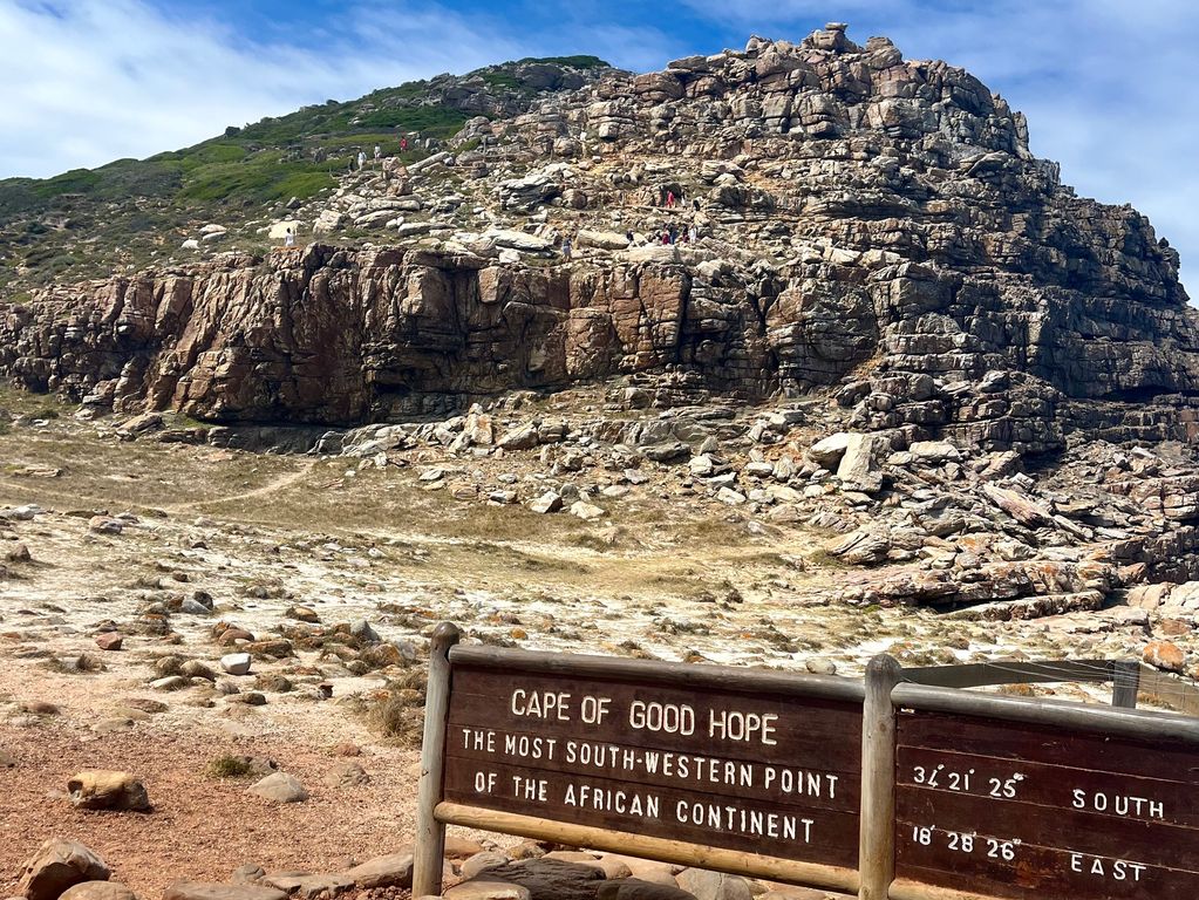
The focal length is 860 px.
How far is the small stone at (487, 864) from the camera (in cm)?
560.5
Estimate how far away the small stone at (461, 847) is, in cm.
609.4
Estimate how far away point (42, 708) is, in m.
8.36
